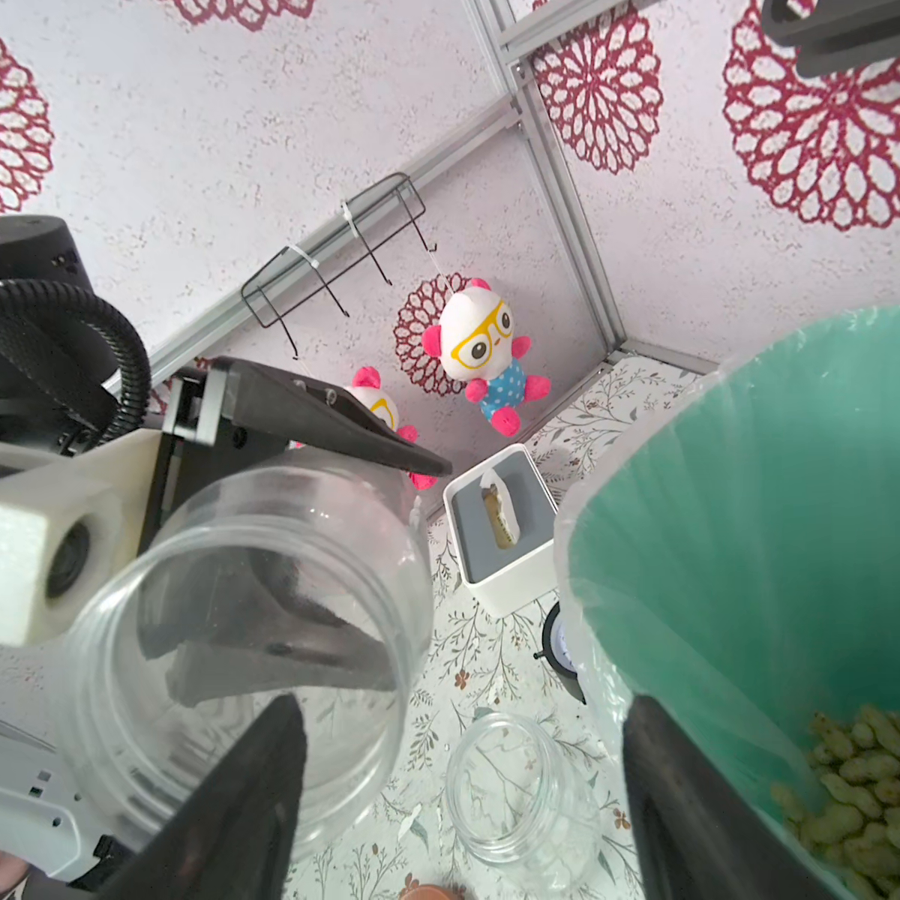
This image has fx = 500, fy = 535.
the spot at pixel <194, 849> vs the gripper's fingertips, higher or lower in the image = lower
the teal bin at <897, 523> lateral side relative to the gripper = right
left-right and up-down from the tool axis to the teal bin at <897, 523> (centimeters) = right: 23.1 and down: 7.0
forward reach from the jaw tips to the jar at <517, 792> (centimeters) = 19.4
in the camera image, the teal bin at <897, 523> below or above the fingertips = above
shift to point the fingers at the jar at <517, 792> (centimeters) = right: 4.3 and down: 35.0
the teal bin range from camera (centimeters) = 27.0
